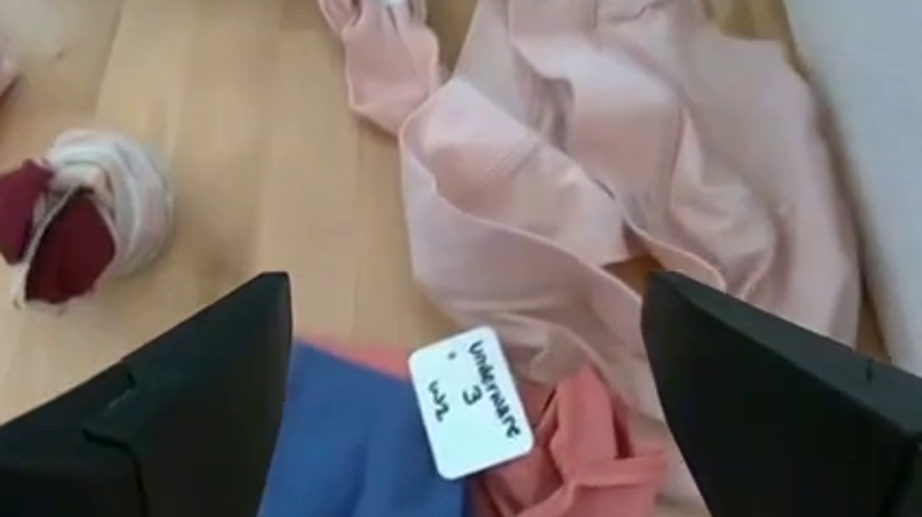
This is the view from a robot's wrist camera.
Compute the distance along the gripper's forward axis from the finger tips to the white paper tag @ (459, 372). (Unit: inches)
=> 5.0 in
